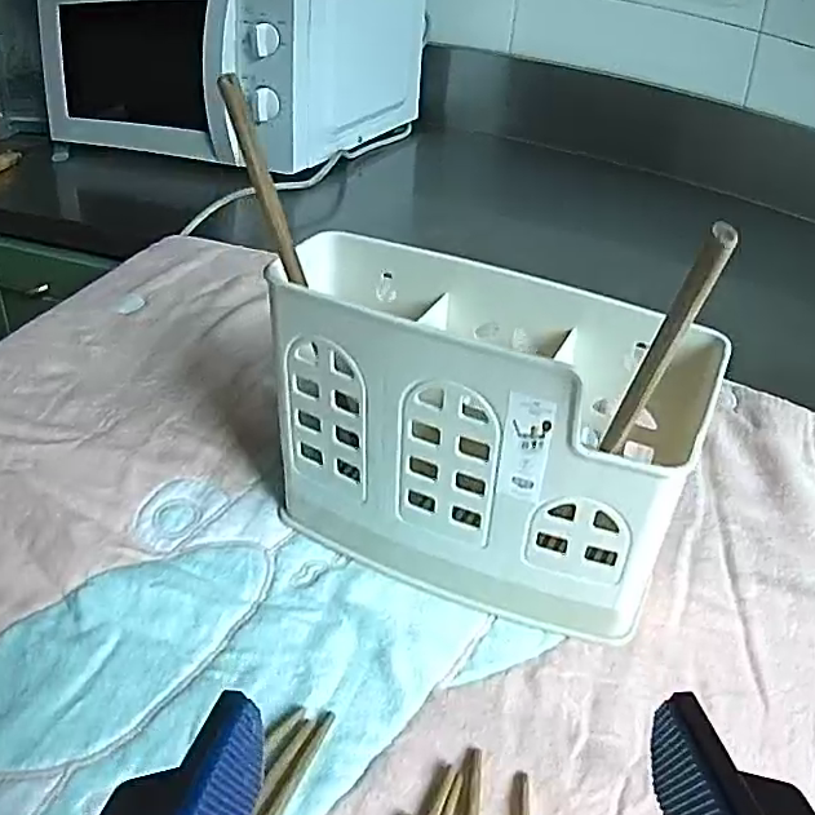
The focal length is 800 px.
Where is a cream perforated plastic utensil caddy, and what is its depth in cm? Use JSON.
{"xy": [450, 394], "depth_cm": 31.8}
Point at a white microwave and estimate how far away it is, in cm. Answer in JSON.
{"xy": [320, 39], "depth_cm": 74.5}
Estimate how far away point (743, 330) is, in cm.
66.1
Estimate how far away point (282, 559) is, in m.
0.403
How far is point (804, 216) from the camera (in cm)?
93.5
